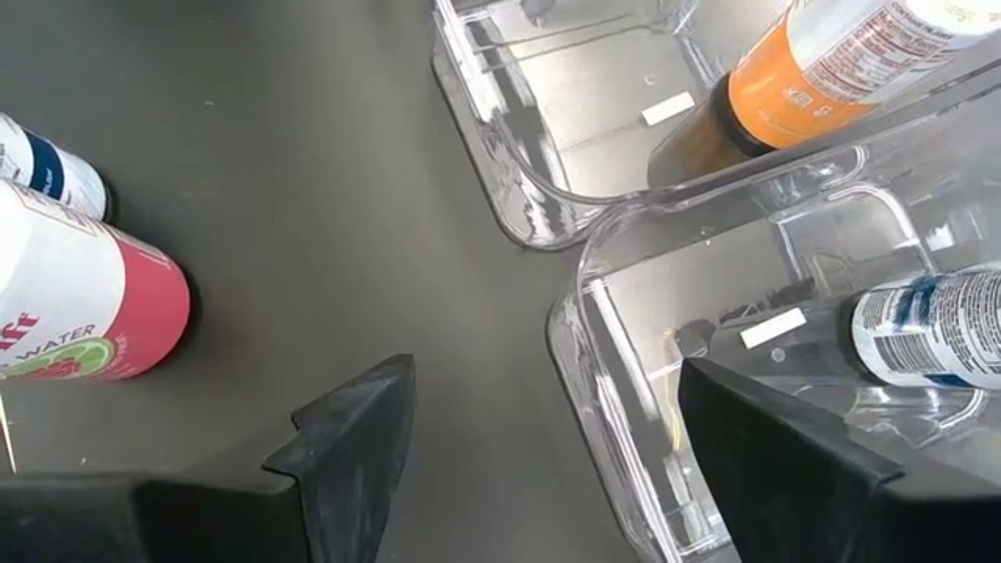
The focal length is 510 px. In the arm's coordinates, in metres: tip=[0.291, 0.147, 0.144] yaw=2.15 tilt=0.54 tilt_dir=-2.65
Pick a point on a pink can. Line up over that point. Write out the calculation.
Pink can: pixel (86, 305)
Spot straight below the gripper: (508, 372)
Gap right in the picture: about -0.152 m
Gap up in the picture: about 0.021 m
Picture right, in the arm's axes = (cos(yaw), sin(yaw)) = (cos(2.15), sin(2.15)) = (-0.547, 0.837)
Picture up, in the arm's axes = (-sin(yaw), cos(yaw)) = (-0.837, -0.547)
Move = gap right * picture right + gap up * picture up = -0.152 * (-0.547, 0.837) + 0.021 * (-0.837, -0.547) = (0.066, -0.139) m
New position = tip + move = (0.291, 0.147) + (0.066, -0.139) = (0.357, 0.008) m
Distance to move = sqrt(0.066^2 + (-0.139)^2) = 0.154 m
Lined up before moving (within 0.02 m)? 0.154 >= 0.02, so no
